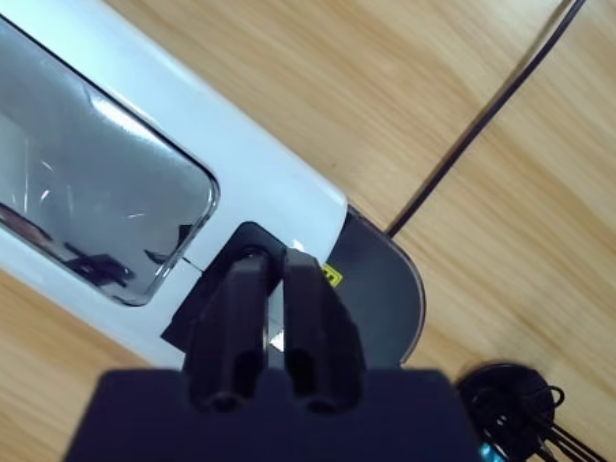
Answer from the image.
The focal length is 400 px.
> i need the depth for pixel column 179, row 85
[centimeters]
13.5
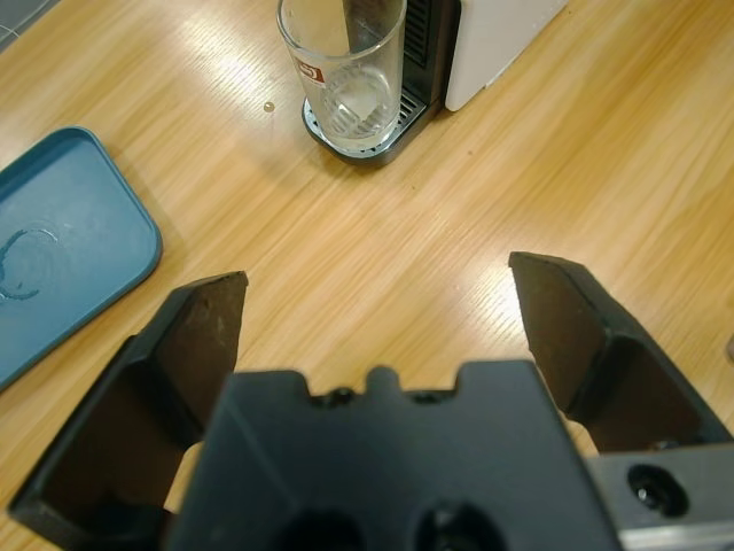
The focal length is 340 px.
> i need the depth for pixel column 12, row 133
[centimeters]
30.9
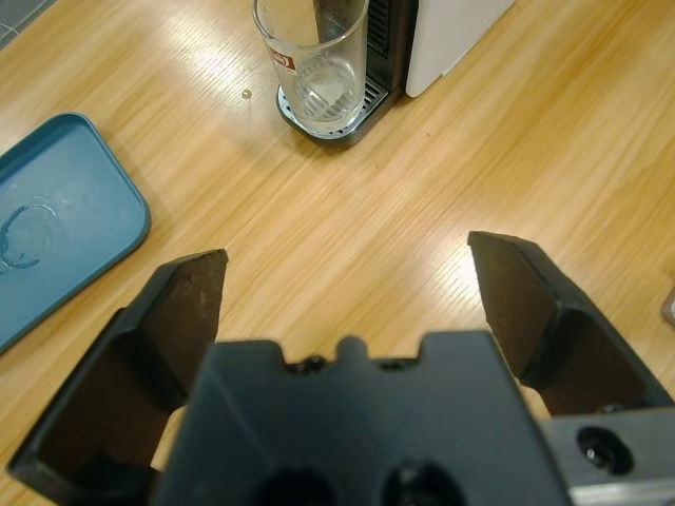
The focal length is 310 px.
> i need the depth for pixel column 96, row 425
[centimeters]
6.3
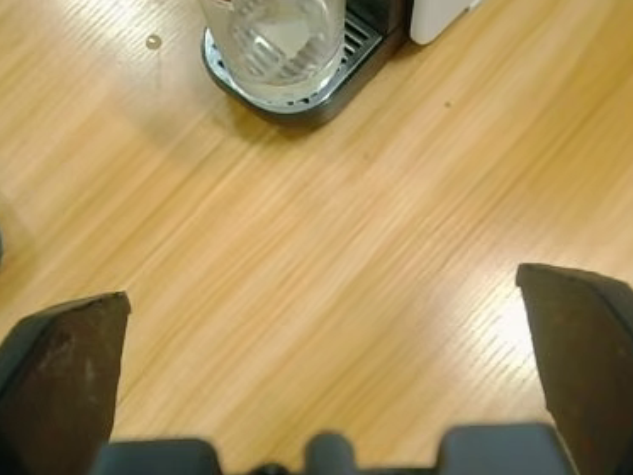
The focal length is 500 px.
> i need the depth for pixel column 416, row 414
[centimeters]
24.2
